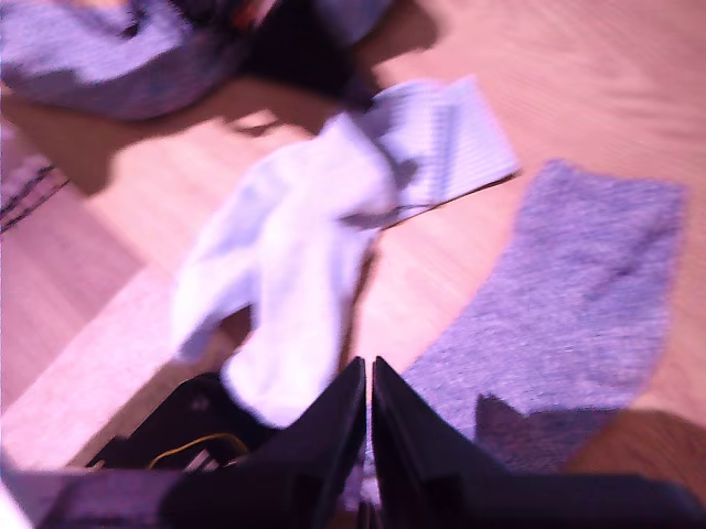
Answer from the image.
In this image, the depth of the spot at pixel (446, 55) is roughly 332 millimetres.
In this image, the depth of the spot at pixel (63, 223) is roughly 328 millimetres.
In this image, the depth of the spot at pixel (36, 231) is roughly 328 millimetres.
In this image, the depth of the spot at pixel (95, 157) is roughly 339 millimetres.
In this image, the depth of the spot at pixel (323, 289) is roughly 291 millimetres.
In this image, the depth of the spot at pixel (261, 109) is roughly 336 millimetres.
